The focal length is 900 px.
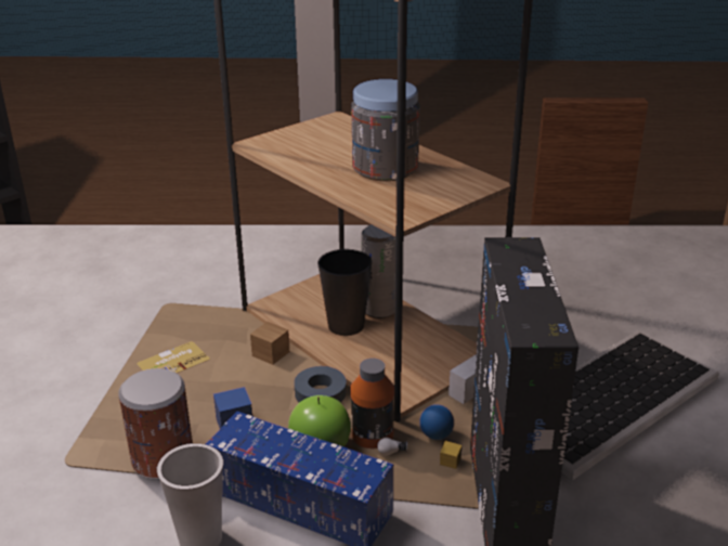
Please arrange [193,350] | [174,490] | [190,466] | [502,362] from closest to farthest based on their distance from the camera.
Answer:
[502,362] → [174,490] → [190,466] → [193,350]

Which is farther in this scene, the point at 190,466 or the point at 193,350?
the point at 193,350

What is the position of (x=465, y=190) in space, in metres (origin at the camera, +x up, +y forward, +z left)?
(0.101, 1.091, -0.123)

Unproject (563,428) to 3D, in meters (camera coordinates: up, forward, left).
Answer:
(-0.141, 0.815, -0.182)

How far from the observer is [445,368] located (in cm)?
121.3

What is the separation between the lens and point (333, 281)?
1.227 metres

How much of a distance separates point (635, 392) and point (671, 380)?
60mm

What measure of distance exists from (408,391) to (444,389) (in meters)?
0.048

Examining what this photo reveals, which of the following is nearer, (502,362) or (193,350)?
(502,362)

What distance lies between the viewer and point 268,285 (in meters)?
1.424

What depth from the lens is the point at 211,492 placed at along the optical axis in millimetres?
911

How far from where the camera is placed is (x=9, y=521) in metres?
0.997

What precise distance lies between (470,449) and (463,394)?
9.2 centimetres

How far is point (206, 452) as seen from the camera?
37.22 inches

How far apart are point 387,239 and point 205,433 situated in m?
0.363

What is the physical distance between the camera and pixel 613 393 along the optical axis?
1.149 m

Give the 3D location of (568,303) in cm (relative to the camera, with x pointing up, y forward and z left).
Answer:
(-4.7, 137.0, -31.3)

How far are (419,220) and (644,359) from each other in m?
0.409

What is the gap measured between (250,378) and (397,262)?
1.032 feet

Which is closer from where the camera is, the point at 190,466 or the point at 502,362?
the point at 502,362

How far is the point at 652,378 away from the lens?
3.872 ft

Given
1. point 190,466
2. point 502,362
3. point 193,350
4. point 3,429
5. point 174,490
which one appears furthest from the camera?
point 193,350

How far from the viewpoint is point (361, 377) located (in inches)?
41.63
